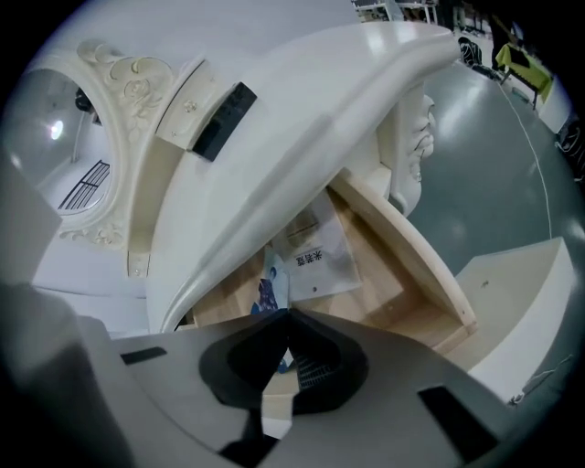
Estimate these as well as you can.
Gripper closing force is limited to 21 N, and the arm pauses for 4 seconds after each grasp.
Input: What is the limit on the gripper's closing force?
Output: The gripper's closing force is limited to 21 N.
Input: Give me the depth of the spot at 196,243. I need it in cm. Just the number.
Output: 8.2
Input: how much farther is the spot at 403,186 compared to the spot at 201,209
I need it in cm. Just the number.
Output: 10.1
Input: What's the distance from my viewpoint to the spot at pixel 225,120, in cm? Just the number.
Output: 7.3
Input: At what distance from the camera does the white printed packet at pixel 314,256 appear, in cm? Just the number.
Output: 18.0
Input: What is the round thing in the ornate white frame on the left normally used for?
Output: Looking at your reflection
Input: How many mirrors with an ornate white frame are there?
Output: One
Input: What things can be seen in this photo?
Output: There is a white dressing table with an ornate mirror, an open drawer holding a printed packet, a black gripper, and a green cloth in the background.
